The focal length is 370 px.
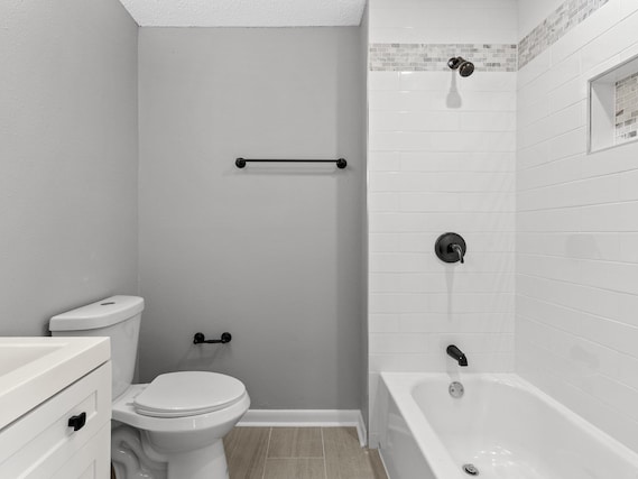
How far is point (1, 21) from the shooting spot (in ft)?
3.63

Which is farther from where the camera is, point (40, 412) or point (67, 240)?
point (67, 240)

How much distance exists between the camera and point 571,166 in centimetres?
155

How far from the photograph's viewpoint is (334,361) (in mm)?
2185

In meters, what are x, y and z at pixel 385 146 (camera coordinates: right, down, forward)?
(0.34, -0.48, 1.93)

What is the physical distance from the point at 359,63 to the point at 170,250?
152 centimetres

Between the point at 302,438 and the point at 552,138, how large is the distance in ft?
6.24

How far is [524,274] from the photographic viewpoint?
6.19 feet

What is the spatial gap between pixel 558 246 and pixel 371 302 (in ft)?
2.82

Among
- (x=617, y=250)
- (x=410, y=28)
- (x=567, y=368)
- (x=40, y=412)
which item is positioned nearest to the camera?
(x=40, y=412)

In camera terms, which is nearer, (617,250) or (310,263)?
(617,250)

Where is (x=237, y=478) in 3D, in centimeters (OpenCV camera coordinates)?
(-37, 108, 168)

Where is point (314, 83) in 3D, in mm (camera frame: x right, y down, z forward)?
(-28, -894, 2145)

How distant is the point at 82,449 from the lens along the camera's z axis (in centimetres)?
84

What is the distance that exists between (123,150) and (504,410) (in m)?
2.30

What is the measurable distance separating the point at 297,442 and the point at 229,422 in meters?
0.71

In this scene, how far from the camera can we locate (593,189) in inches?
56.1

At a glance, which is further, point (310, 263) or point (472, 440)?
point (310, 263)

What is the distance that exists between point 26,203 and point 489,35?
219 centimetres

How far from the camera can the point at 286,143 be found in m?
2.15

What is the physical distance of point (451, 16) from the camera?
76.0 inches

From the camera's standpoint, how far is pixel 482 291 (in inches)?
77.2

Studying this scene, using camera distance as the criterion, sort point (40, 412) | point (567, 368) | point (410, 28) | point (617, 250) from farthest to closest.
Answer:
point (410, 28) > point (567, 368) > point (617, 250) > point (40, 412)
